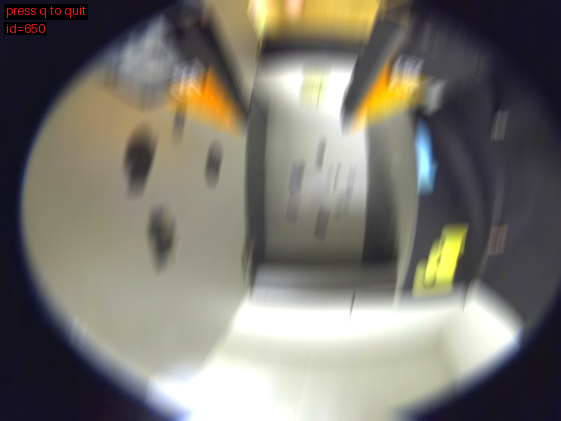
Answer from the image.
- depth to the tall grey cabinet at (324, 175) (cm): 60.8
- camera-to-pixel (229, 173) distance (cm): 31.0
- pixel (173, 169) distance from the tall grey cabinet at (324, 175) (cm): 50.9
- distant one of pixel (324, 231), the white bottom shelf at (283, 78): pixel (324, 231)
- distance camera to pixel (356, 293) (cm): 38.9
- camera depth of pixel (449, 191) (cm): 62.4
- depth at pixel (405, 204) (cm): 34.3
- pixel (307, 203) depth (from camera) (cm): 63.8
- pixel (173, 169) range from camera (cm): 17.7
